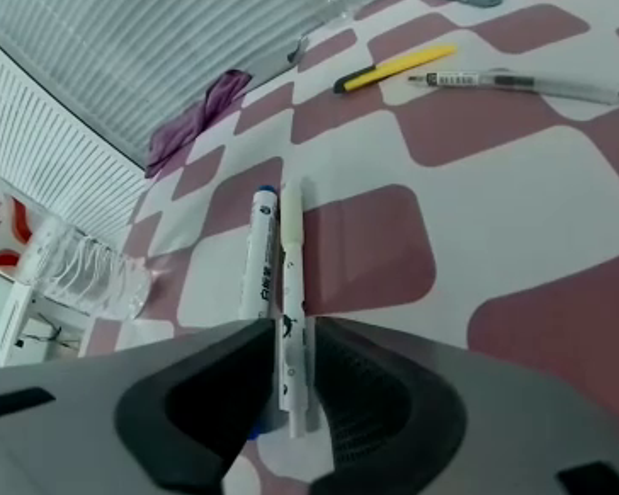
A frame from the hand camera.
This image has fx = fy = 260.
Locate the blue-capped pen with one point. It may not be in the frame, in which case answer "null". Answer: [262, 238]
Estimate the camera's range to point [89, 29]. No need to be exact. Reply in plain English. Answer: From the viewpoint of this photo, point [89, 29] is 283 millimeters away.
